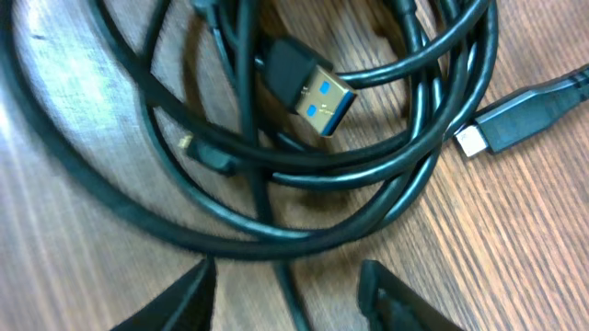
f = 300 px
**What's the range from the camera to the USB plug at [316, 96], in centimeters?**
8 centimeters

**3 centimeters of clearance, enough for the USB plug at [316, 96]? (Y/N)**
Y

